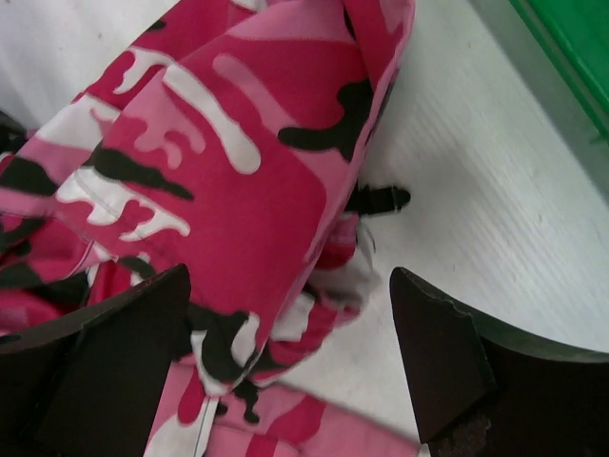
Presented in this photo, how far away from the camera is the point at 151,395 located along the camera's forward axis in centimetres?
11.4

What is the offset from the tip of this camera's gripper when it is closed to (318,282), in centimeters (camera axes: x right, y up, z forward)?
(1.5, -1.5, 9.7)

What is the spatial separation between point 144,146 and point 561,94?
24.4 centimetres

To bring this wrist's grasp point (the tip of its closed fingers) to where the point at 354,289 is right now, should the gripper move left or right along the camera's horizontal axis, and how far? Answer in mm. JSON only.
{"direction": "right", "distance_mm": 39}

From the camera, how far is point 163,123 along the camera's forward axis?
0.226 m

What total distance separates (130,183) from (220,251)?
7.1 cm

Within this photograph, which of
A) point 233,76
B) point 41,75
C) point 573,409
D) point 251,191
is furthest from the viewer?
point 41,75

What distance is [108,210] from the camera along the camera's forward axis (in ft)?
0.778

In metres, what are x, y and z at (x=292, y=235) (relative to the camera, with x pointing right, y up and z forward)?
(-0.008, -0.001, 0.231)

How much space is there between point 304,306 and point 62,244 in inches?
6.60

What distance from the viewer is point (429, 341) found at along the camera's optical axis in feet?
0.344

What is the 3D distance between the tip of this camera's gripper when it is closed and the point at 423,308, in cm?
5.8

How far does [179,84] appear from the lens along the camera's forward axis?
0.213 metres

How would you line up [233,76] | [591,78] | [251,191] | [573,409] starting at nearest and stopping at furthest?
[573,409] < [591,78] < [233,76] < [251,191]

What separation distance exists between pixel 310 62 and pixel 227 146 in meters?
0.071

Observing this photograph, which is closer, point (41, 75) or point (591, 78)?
point (591, 78)

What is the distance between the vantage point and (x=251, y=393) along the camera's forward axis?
0.930 ft

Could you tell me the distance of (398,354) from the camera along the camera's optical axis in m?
0.255

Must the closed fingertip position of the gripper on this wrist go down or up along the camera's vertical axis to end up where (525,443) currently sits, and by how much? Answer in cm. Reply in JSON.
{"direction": "down", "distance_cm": 2.0}

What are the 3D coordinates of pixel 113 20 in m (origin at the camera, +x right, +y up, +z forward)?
(-0.150, 0.168, 0.290)

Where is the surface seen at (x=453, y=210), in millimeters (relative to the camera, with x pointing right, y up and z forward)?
(92, 14, 230)

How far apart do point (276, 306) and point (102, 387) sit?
144 mm

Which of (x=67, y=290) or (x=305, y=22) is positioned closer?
(x=305, y=22)

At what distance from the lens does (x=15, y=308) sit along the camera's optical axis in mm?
265

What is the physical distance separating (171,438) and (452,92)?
30.4cm

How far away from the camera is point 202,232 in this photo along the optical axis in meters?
0.250
